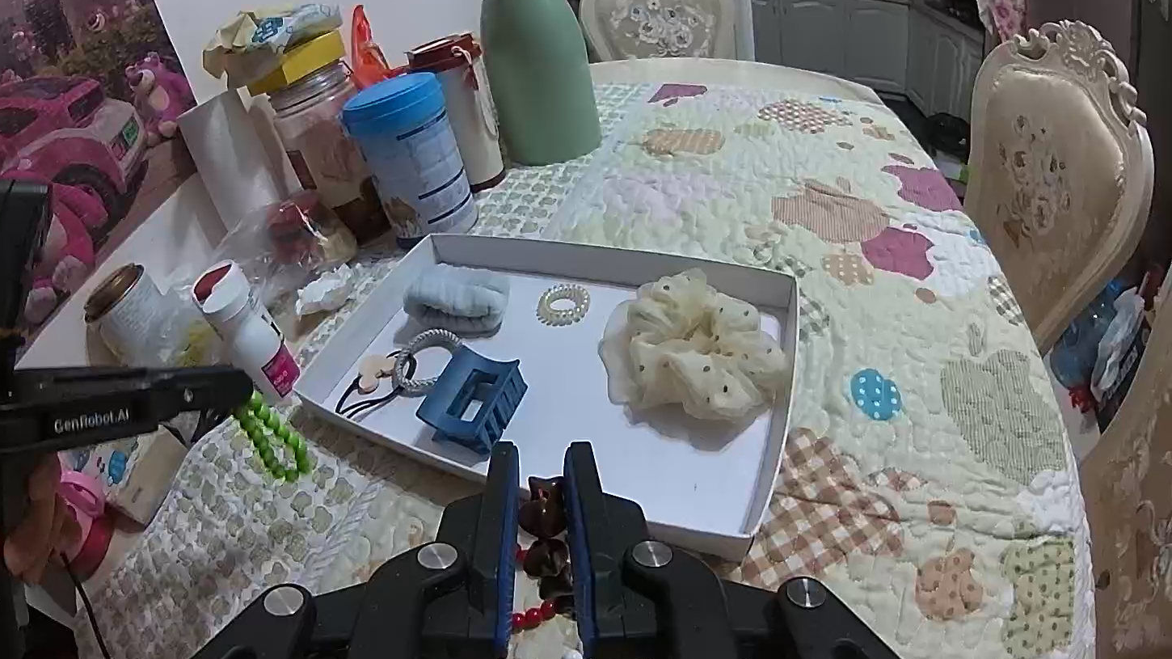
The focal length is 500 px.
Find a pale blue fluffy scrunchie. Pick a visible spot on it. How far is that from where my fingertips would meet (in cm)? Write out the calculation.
Where the fingertips would meet: pixel (533, 469), depth ≈ 12.9 cm
Pale blue fluffy scrunchie: pixel (460, 300), depth ≈ 38.8 cm
Ahead = object depth - fingertip depth = 38.8 - 12.9 = 25.9 cm
Right of the fingertips ≈ -5.5 cm
Down from the fingertips ≈ -6.2 cm
Straight-line distance = √(ahead² + right² + down²) = √(25.9² + (-5.5)² + (-6.2)²) = 27.2 cm
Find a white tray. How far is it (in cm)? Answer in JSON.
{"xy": [702, 483], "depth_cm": 26.7}
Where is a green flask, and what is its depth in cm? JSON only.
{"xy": [536, 55], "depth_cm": 52.1}
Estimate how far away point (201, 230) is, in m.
0.50
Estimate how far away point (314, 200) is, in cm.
50.3
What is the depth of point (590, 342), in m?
0.37
